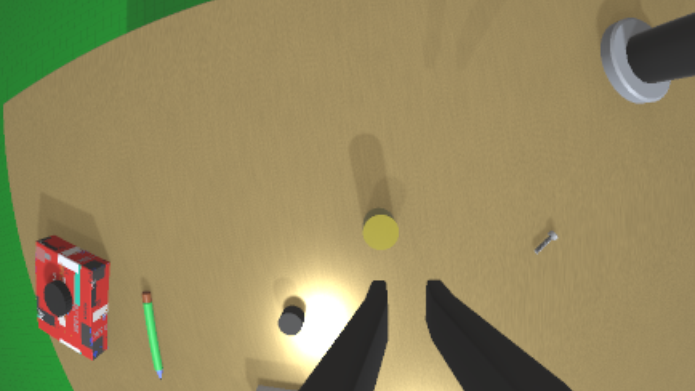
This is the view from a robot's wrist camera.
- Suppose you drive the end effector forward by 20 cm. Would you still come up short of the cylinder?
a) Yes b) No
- b
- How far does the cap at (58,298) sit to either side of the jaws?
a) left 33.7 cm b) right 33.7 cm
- a
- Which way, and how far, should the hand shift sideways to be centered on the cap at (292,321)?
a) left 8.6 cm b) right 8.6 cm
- a
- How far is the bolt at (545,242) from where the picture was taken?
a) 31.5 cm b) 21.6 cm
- a
